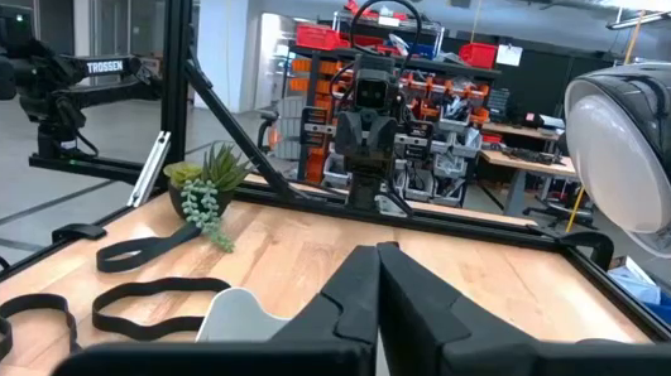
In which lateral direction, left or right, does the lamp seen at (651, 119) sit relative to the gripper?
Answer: right
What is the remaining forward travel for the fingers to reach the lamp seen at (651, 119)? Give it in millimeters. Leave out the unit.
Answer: 131
